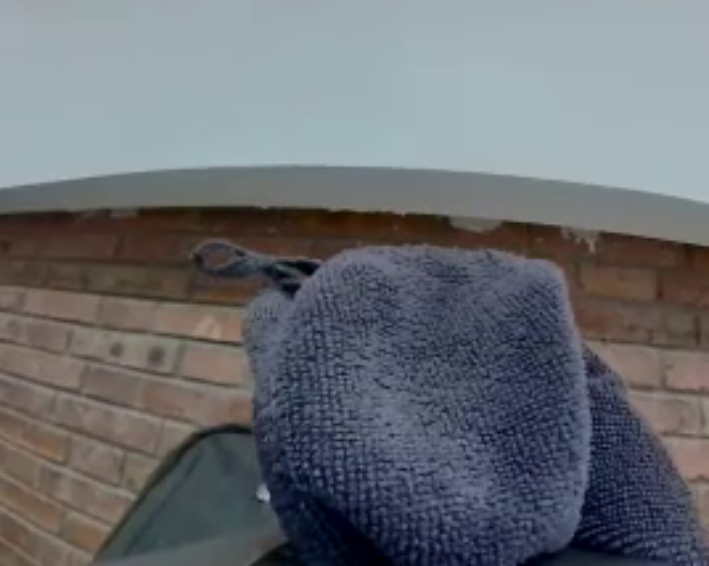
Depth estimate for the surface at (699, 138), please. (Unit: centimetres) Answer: Around 35.7 centimetres.
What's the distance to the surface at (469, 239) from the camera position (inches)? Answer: I'd estimate 21.1 inches.
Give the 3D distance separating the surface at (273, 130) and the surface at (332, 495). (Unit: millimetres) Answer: The distance is about 477 millimetres.
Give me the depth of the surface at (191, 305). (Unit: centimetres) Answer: About 59.2 centimetres.
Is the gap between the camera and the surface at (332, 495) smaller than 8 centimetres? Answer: yes
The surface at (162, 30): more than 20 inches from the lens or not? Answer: yes
